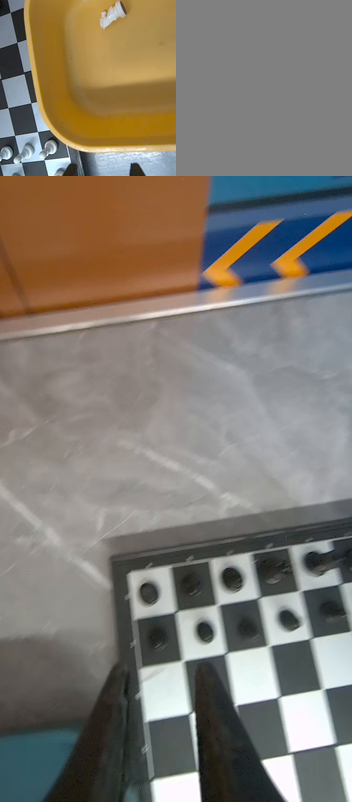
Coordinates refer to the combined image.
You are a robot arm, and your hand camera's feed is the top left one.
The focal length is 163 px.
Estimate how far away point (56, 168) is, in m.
0.21
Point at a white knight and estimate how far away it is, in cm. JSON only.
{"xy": [112, 17], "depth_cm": 18.0}
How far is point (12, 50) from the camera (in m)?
0.21
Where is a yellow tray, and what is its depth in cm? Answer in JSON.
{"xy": [52, 114], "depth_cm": 15.6}
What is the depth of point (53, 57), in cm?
17.6
